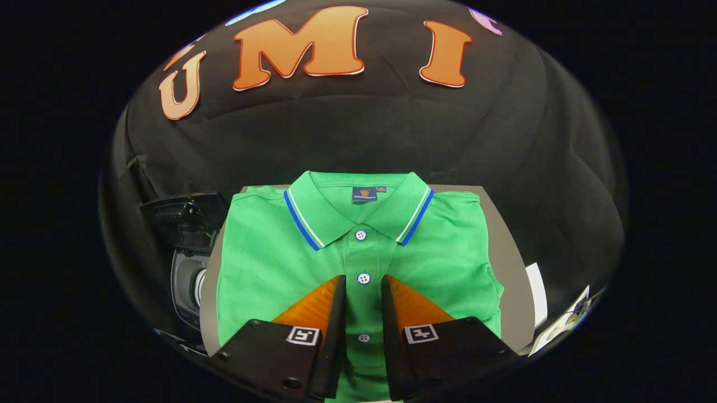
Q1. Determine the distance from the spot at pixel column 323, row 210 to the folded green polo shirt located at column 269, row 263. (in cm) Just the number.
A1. 8.8

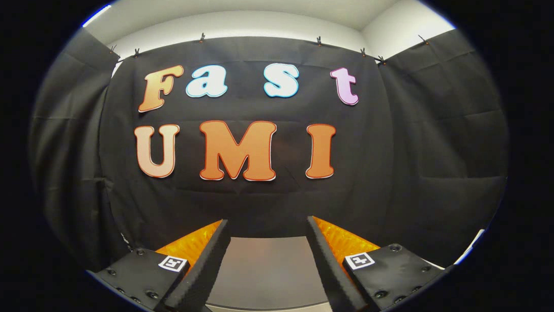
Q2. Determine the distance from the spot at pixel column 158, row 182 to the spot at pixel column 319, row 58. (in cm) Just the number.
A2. 129.5

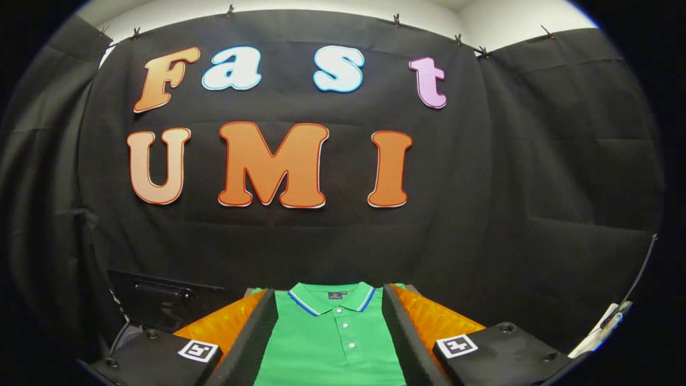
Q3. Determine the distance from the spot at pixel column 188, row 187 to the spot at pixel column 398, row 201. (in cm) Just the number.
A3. 77.4

